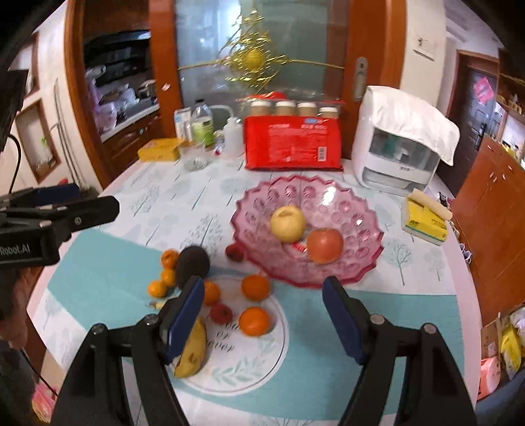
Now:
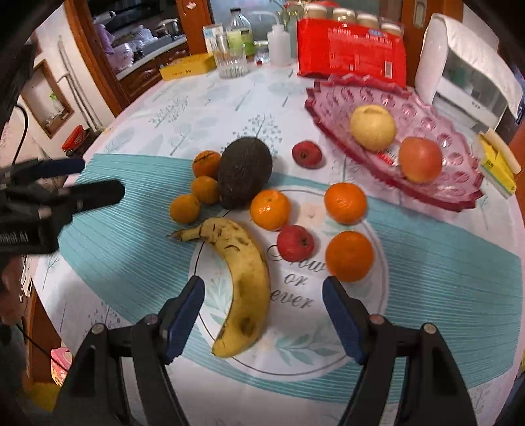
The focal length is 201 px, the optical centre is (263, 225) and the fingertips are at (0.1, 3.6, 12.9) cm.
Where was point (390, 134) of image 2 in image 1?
[298, 230]
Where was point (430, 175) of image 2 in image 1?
[330, 258]
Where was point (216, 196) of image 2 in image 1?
[176, 282]
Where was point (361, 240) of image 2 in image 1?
[260, 313]
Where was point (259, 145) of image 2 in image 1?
[200, 252]
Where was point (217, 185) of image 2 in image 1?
[175, 276]
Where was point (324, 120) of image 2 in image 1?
[243, 231]
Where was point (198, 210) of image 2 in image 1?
[165, 290]
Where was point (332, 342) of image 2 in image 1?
[247, 372]
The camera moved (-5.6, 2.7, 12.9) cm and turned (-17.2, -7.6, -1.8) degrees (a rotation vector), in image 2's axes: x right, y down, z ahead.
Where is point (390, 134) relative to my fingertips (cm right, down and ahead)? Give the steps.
In image 1: (298, 230)
Lens distortion: too large to triangulate
Depth by eye ≈ 20.2 cm
Right of the camera ≈ 16.5 cm
Down from the camera ≈ -11.8 cm
From the fingertips = (right, down, depth) - fingertips = (16.5, -11.8, 20.2) - (0.1, 3.6, 12.9) = (16.4, -15.4, 7.3) cm
Between the fingers? no
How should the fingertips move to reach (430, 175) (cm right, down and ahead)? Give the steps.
In image 1: (330, 258)
Lens distortion: too large to triangulate
Depth by eye ≈ 18.1 cm
Right of the camera ≈ 20.9 cm
Down from the camera ≈ -6.2 cm
From the fingertips = (right, down, depth) - fingertips = (20.9, -6.2, 18.1) - (0.1, 3.6, 12.9) = (20.8, -9.8, 5.2) cm
Between the fingers? no
